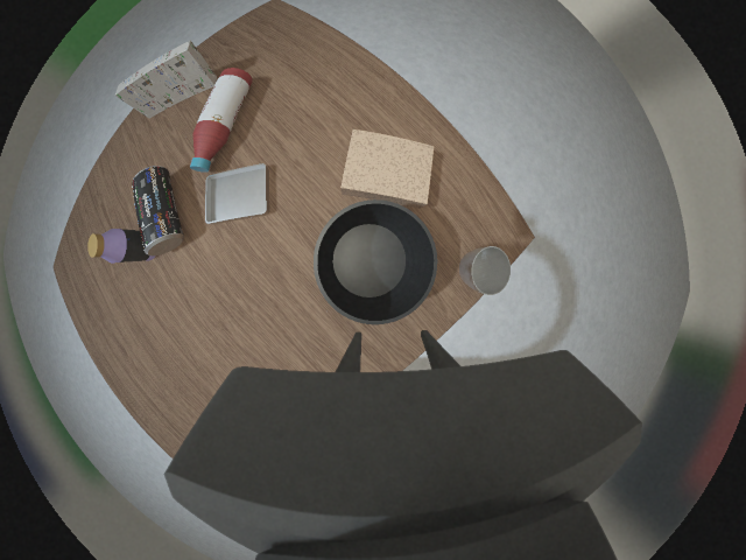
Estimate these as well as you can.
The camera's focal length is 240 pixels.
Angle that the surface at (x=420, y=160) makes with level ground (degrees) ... 0 degrees
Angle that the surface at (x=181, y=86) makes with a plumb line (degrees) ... 0 degrees
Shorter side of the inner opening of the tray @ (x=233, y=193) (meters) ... 0.07 m
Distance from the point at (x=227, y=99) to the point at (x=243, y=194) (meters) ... 0.15 m
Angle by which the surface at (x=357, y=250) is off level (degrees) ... 0 degrees
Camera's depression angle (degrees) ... 82 degrees
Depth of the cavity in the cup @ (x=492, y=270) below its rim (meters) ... 0.04 m
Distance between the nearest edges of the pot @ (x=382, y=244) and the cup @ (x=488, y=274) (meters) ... 0.06 m
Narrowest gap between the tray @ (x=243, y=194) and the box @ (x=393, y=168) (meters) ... 0.10 m
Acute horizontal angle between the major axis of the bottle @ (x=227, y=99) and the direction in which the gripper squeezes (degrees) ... 78 degrees
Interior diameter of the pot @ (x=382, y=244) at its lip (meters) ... 0.12 m
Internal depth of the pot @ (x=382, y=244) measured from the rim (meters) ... 0.08 m
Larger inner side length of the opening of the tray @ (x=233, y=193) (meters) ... 0.09 m
